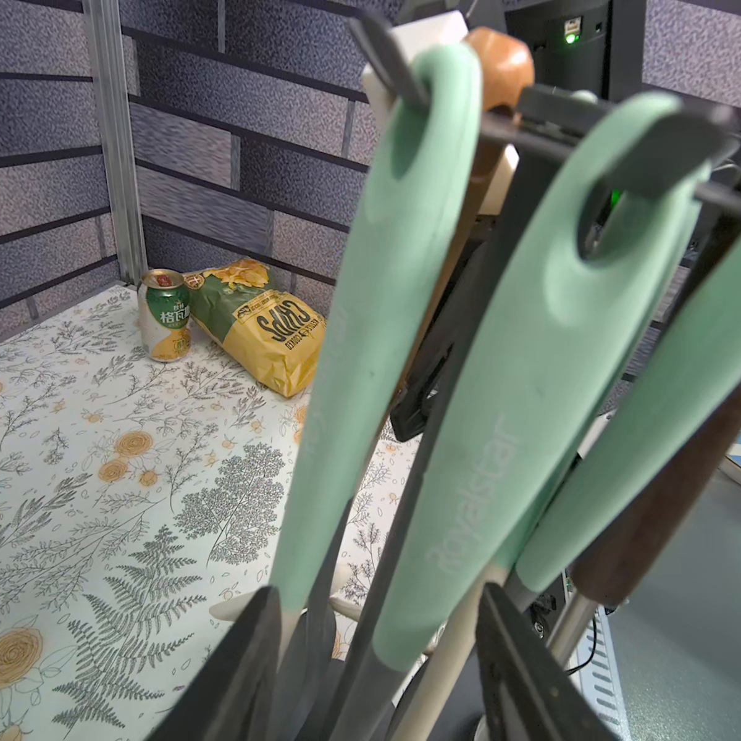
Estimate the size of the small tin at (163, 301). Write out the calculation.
True size ≈ 12.6 cm
Edges: (163, 269), (165, 362)
Size in pixels = √((165 - 163)² + (362 - 269)²) = 93 px
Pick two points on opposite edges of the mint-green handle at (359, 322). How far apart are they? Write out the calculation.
True size ≈ 1.6 cm
Edges: (329, 313), (414, 340)
Size in pixels = √((414 - 329)² + (340 - 313)²) = 89 px
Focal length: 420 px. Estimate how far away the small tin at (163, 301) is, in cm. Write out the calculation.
Depth = focal length · true size / size in pixels = 420 · 12.6 / 93 = 56.9 cm
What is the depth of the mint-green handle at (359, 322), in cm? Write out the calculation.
Depth = focal length · true size / size in pixels = 420 · 1.6 / 89 = 7.6 cm
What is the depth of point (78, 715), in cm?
30.2
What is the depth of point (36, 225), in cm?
63.0
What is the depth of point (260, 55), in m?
0.596
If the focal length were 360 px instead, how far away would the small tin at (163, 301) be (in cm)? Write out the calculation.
Depth = focal length · true size / size in pixels = 360 · 12.6 / 93 = 48.8 cm
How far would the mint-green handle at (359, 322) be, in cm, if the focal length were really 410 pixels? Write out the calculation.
Depth = focal length · true size / size in pixels = 410 · 1.6 / 89 = 7.4 cm
